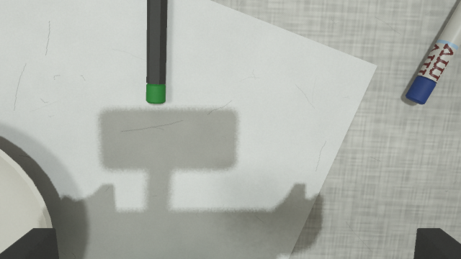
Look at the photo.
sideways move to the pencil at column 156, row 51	left: 1.6 inches
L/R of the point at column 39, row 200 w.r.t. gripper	left
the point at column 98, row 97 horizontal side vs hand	left
